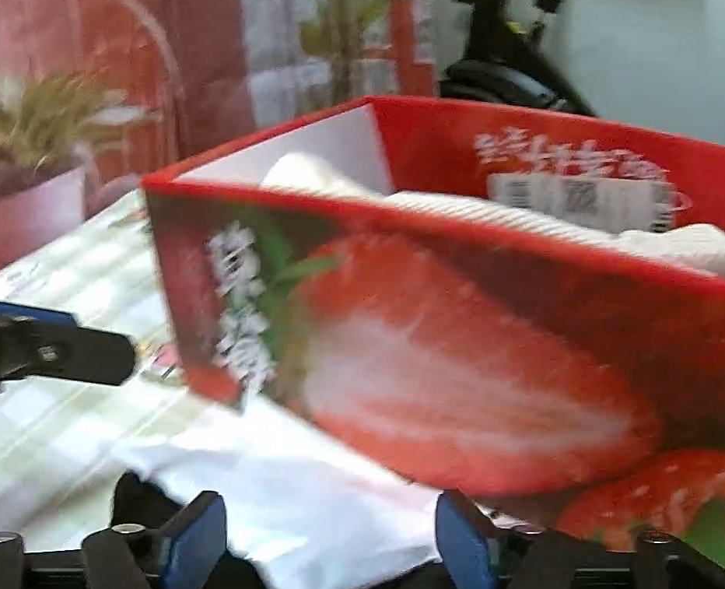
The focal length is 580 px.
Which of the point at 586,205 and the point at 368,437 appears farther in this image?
the point at 586,205

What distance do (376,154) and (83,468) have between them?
308 millimetres

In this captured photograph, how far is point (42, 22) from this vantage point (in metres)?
0.535

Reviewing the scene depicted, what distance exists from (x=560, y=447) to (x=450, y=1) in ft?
3.618

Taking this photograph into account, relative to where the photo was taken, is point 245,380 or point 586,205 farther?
point 586,205

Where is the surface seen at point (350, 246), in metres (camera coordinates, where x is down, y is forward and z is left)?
(-0.018, 0.219, 0.004)

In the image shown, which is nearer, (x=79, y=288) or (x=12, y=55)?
(x=79, y=288)

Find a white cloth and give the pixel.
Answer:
(327, 522)

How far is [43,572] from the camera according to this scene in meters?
0.072

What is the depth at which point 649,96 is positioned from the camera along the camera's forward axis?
1.106 m

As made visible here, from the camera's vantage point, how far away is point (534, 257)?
18.1 cm

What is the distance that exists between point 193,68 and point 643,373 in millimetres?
692

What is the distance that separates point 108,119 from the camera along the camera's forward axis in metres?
0.640

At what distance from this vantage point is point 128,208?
637 mm

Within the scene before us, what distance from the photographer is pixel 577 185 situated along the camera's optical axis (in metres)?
0.381

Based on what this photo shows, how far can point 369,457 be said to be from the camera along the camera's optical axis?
269 mm

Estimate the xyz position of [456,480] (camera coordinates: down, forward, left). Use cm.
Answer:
(8.1, 24.5, -4.2)

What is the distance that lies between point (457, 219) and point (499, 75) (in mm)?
966
